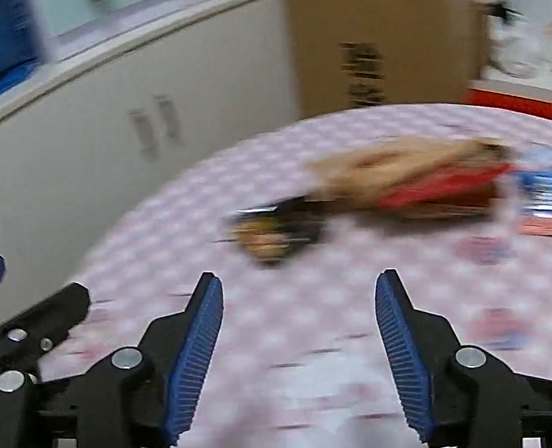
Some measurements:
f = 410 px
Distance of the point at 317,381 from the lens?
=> 21.2cm
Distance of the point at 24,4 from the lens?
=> 63.7cm
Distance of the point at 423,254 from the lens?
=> 26.6cm
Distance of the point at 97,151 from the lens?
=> 75.0cm
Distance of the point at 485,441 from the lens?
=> 5.5cm
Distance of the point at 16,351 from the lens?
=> 11.6cm
